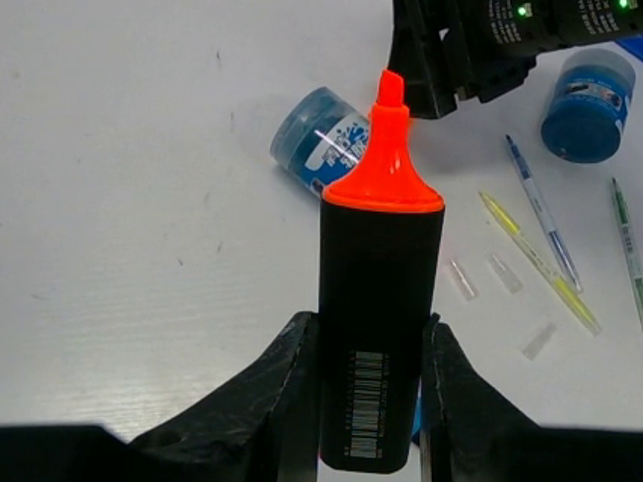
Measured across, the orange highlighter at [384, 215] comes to 0.026 metres.
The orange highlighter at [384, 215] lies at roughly 0.127 metres from the camera.
